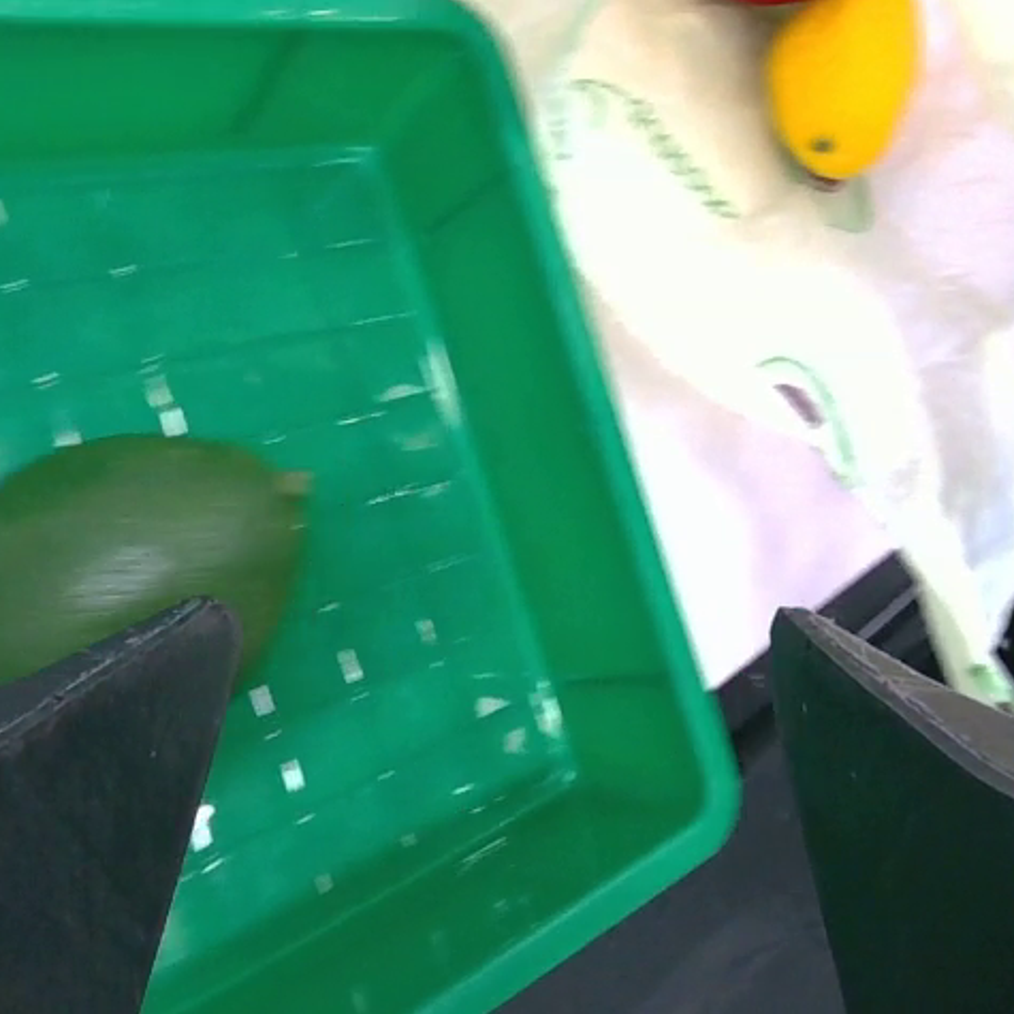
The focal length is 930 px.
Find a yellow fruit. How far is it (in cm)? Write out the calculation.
Pixel: (844, 45)
Edge pixels: (769, 86), (912, 86)
Span in pixels = 912 - 769 = 143 px
True span: about 5.8 cm
Distance = focal length * true span / span in pixels = 930 * 5.8 / 143 = 37.7 cm
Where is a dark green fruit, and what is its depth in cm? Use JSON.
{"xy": [146, 521], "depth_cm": 19.1}
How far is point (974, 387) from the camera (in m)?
0.32
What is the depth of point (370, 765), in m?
0.27
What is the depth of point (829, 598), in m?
0.40
